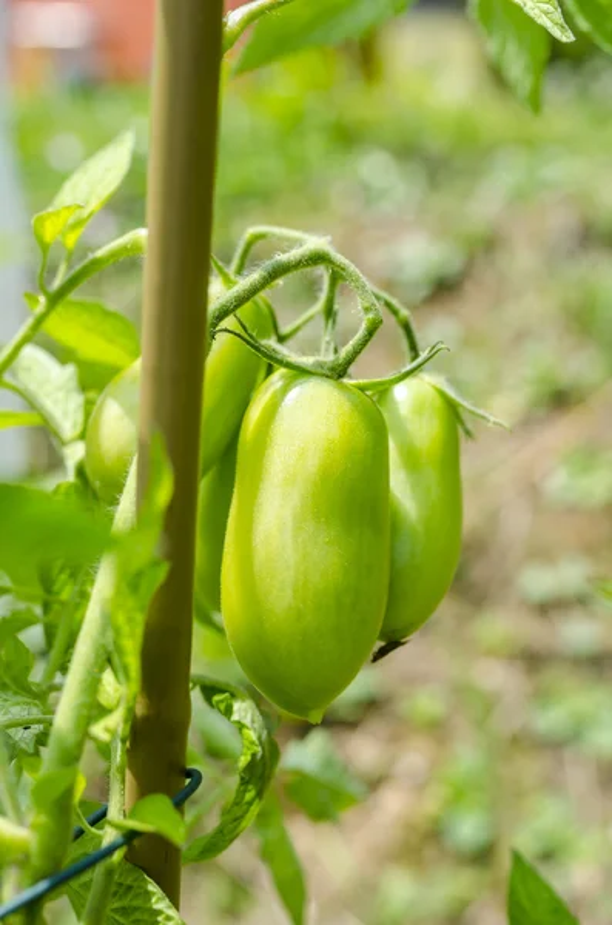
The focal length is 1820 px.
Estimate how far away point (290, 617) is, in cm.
40.2
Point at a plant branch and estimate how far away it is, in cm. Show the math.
Location: (77, 706)
Edge pixels: (37, 879), (133, 463)
Size in the image = √((133 − 37)² + (879 − 463)²) = 427 px
True size ≈ 8.6 cm
Distance from the camera = focal length × true size / size in the image = 1820 × 8.6 / 427 = 36.7 cm
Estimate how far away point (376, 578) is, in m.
0.409
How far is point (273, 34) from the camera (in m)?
0.495
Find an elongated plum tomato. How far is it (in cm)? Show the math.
Location: (307, 540)
Edge pixels: (298, 716), (316, 376)
Size in the image = √((316 − 298)² + (716 − 376)²) = 340 px
True size ≈ 7.6 cm
Distance from the camera = focal length × true size / size in the image = 1820 × 7.6 / 340 = 40.7 cm
